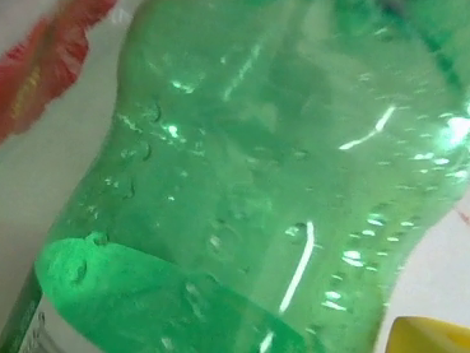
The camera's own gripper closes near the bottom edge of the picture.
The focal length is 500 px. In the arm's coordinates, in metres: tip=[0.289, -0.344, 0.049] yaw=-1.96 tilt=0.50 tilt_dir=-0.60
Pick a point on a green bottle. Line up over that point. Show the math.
Green bottle: pixel (227, 347)
Going straight down, the gripper lands at: (178, 345)
Gap right in the image ≈ 0.003 m
Gap up in the image ≈ 0.009 m
Image right, in the arm's axes = (cos(yaw), sin(yaw)) = (cos(-1.96), sin(-1.96)) = (-0.379, -0.925)
Image up, in the arm's axes = (-sin(yaw), cos(yaw)) = (0.925, -0.379)
Move = gap right · image right + gap up · image up = 0.003 · (-0.379, -0.925) + 0.009 · (0.925, -0.379) = (0.007, -0.006) m
New position = tip + move = (0.289, -0.344) + (0.007, -0.006) = (0.296, -0.350) m
Distance to move = √(0.007² + (-0.006)²) = 0.009 m
Already lined up (within 0.02 m)? 0.009 < 0.02, so yes
